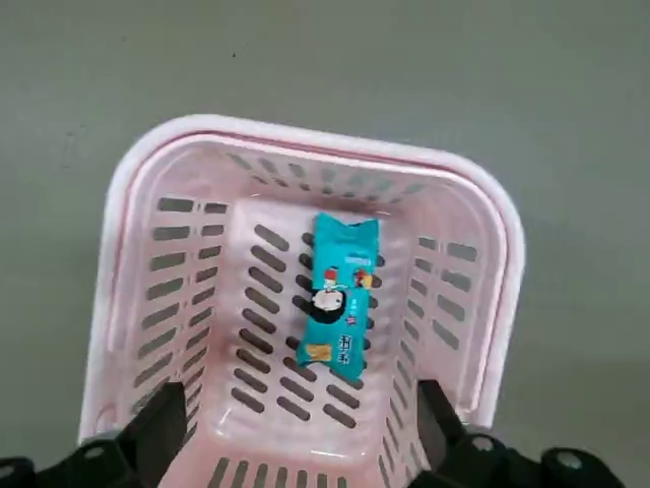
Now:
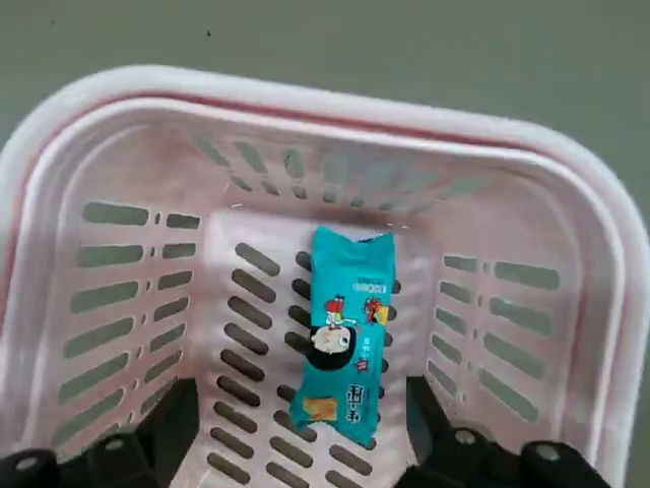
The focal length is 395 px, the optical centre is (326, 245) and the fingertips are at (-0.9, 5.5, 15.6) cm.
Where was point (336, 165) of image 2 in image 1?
[328, 173]
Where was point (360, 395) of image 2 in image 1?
[348, 343]
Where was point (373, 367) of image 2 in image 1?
[359, 322]
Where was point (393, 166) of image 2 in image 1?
[366, 176]
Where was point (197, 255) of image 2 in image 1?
[225, 234]
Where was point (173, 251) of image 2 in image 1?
[208, 230]
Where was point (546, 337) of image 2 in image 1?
[468, 294]
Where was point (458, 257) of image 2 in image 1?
[425, 238]
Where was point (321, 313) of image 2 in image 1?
[320, 279]
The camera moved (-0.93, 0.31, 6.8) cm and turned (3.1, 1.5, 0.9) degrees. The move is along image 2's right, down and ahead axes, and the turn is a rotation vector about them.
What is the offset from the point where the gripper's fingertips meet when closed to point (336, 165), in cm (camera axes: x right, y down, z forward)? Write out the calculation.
Match in image 1: (328, 173)
Lens distortion: small
Without the rotation = (328, 173) rotated by (-3.1, -1.5, -0.9) degrees = (317, 195)
Disparity in y = 195 − 165 = 30 px
Pixels from centre = 195 − 245 = -50 px
Depth = (focal length × move down − pixels from centre × move ahead) ÷ disparity = (395 × 0.31 − (-50) × 6.8) ÷ 30 = (122.45 − (-340)) ÷ 30 = 462.45 ÷ 30 = 15.4 cm
Right of the camera = (x − centre x) × depth ÷ focal length = (336 − 326) × 15.4 ÷ 395 = 0.4 cm
Down from the camera = (y − centre y) × depth ÷ focal length = (165 − 245) × 15.4 ÷ 395 = -3.1 cm
Offset = (right, down, depth) − fingertips = (0.4, -3.1, 15.4) − (-0.9, 5.5, 15.6) = (1.3, -8.6, -0.2) cm
Is that point where the fingertips would close? no
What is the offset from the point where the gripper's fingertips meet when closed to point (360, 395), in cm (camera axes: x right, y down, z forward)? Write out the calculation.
Match in image 1: (348, 343)
Lens distortion: small
Without the rotation = (348, 343) rotated by (-3.1, -1.5, -0.9) degrees = (340, 366)
Disparity in y = 366 − 395 = -29 px
Pixels from centre = 366 − 245 = 121 px
Depth = (focal length × move down − pixels from centre × move ahead) ÷ disparity = (395 × 0.31 − 121 × 6.8) ÷ (-29) = (122.45 − 822.8) ÷ (-29) = -700.35 ÷ (-29) = 24.2 cm
Right of the camera = (x − centre x) × depth ÷ focal length = (360 − 326) × 24.2 ÷ 395 = 2.1 cm
Down from the camera = (y − centre y) × depth ÷ focal length = (395 − 245) × 24.2 ÷ 395 = 9.2 cm
Offset = (right, down, depth) − fingertips = (2.1, 9.2, 24.2) − (-0.9, 5.5, 15.6) = (3.0, 3.7, 8.6) cm
Is that point where the fingertips would close? no
